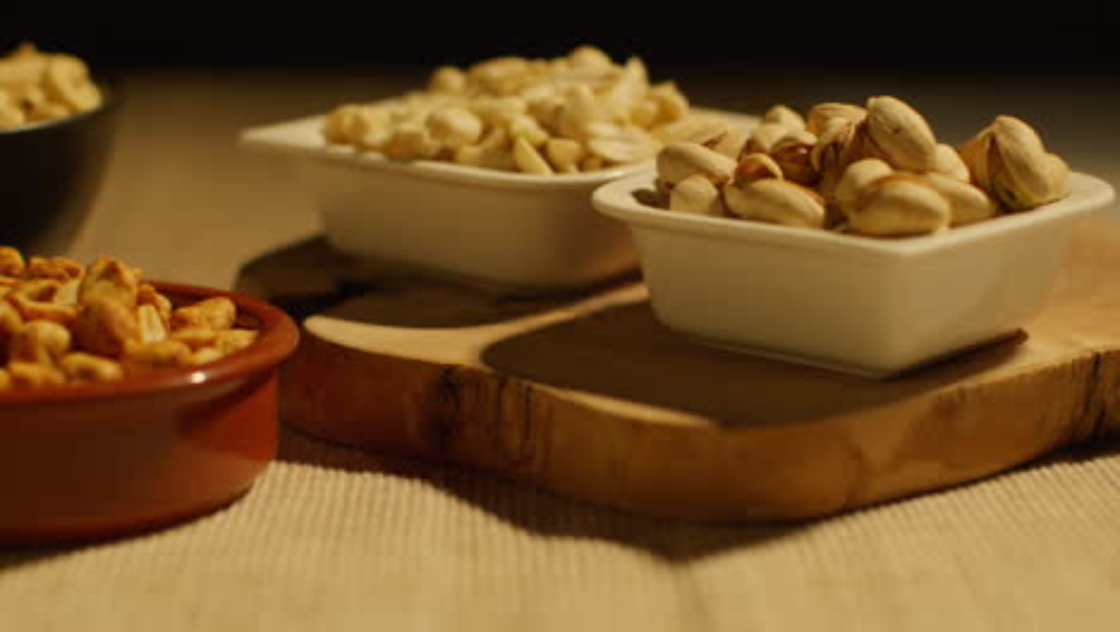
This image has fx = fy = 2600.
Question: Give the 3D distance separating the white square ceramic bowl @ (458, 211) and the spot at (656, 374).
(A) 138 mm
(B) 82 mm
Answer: (B) 82 mm

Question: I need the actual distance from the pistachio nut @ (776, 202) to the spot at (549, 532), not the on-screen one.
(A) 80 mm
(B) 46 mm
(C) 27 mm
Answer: (A) 80 mm

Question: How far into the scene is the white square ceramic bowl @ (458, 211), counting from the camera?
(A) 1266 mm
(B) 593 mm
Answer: (B) 593 mm

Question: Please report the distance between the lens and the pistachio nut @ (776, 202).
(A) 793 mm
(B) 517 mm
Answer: (B) 517 mm

